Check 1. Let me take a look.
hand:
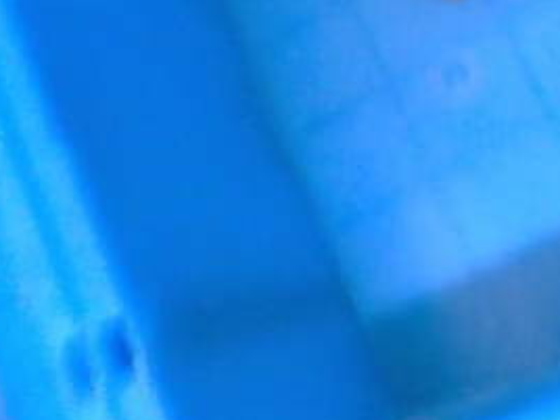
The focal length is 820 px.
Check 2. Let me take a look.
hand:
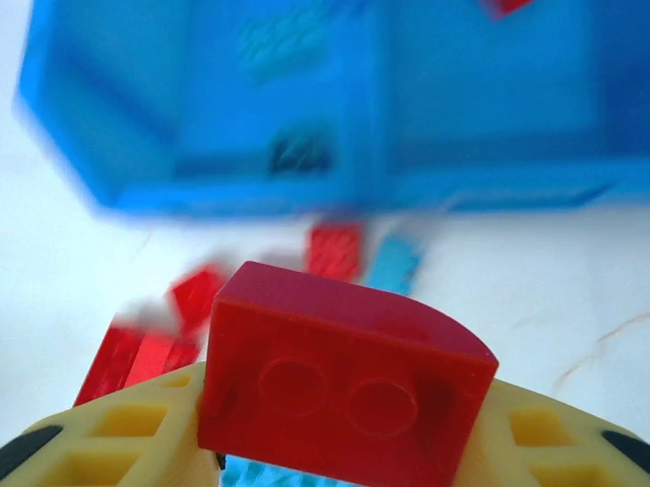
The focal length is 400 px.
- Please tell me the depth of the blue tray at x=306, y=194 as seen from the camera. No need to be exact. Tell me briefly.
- 0.21 m from the camera.
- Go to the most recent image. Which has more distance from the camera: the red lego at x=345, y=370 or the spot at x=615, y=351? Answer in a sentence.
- The spot at x=615, y=351 is the farther one.
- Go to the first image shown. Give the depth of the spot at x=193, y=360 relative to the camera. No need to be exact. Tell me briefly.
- Looks like 0.19 m.
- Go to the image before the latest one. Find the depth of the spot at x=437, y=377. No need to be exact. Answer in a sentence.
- That's 0.25 m.
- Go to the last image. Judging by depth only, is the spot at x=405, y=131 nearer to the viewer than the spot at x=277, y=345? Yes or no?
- no
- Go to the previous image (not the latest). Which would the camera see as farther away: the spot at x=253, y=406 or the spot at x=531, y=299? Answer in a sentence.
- The spot at x=531, y=299 is the more distant one.
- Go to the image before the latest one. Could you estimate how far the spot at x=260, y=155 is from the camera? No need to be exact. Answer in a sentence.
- The depth is 0.26 m.
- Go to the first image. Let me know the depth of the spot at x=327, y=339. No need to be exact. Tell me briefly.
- 0.24 m from the camera.
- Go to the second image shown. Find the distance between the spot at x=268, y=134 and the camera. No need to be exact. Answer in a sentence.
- The camera is 0.27 m from the spot at x=268, y=134.
